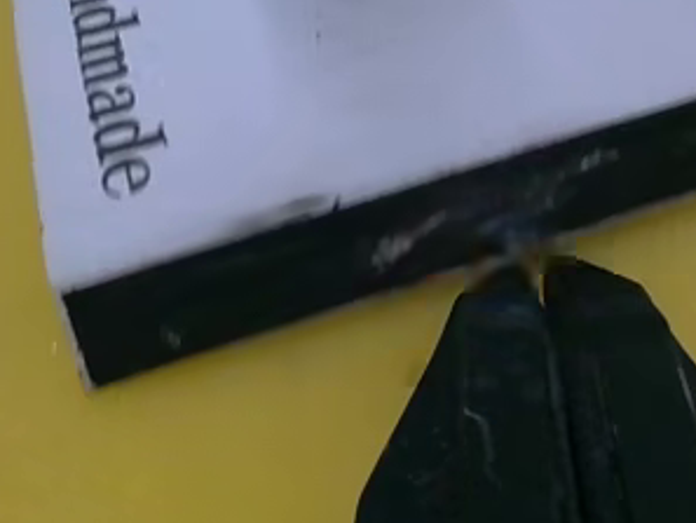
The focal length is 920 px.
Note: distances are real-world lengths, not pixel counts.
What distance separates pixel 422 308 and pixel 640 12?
0.153ft

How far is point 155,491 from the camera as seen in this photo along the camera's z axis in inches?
3.73

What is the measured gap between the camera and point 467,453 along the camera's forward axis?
0.067m

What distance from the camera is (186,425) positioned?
98mm

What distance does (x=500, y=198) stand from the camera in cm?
10.1

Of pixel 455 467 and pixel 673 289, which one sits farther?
pixel 673 289

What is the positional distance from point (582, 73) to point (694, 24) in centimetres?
1.7

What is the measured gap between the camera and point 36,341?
0.105m

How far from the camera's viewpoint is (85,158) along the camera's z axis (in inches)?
4.15

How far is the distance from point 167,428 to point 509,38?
0.059 m

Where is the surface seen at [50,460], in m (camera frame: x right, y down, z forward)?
(-0.029, 0.020, 0.098)

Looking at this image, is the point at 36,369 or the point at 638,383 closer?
the point at 638,383

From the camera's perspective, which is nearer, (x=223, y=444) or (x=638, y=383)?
(x=638, y=383)

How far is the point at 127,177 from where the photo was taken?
0.103m

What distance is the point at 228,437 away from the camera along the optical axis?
0.317 feet

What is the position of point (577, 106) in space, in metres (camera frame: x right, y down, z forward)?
(0.027, -0.018, 0.103)

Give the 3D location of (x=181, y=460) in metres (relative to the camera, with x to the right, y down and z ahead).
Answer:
(-0.016, 0.020, 0.096)

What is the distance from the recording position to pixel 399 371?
0.099 m
